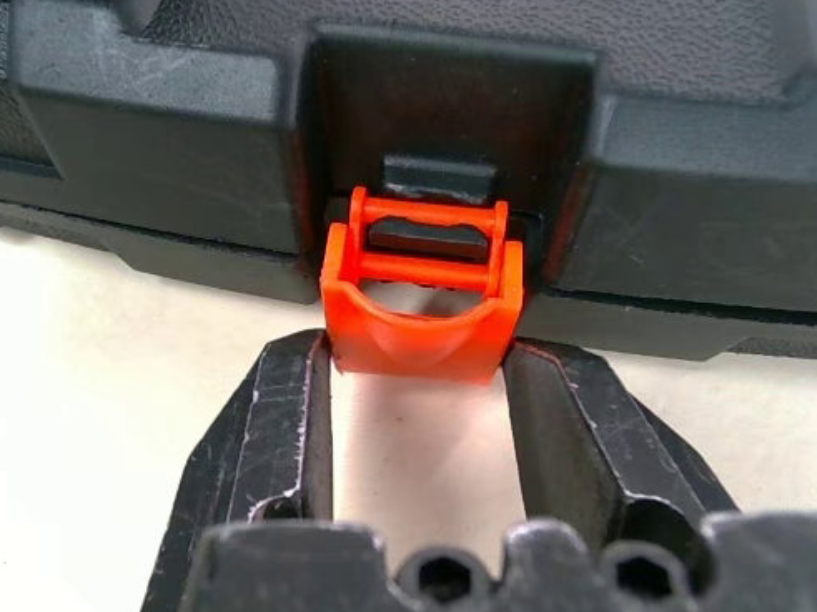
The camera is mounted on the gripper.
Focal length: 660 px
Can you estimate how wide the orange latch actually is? ~2.7 cm
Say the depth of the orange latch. ~9.4 cm
